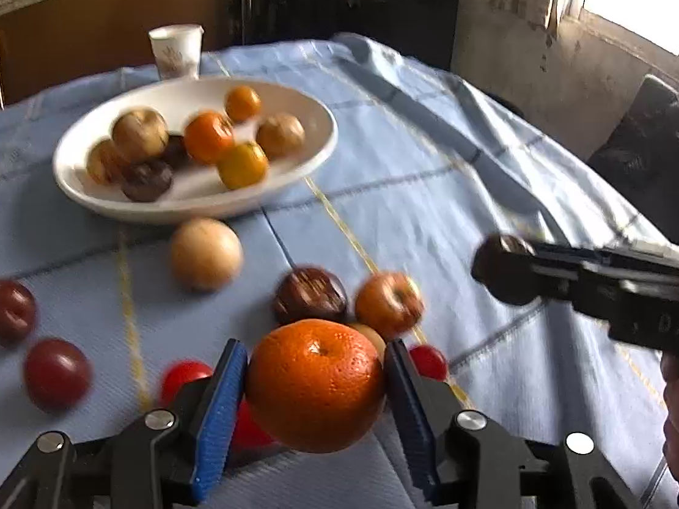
> Scanning the photo from its left edge to its right, does the centre come after or before the paper cup?
after
> In a 1x2 grid whose cells are indexed by decreasing x, which cell contains the tan round fruit at (205,249), column 0 or column 1?
column 1
> When rendering a z-buffer whose values increase with distance from the camera, which has the smaller value, the tan round fruit at (205,249) or the paper cup?
the tan round fruit
> Starting from the middle of the photo, should the arm slide left or right to avoid the paper cup?
right
> Viewed in portrait after a clockwise quarter-turn, does the tan round fruit at (205,249) lie toward the bottom or top?
top
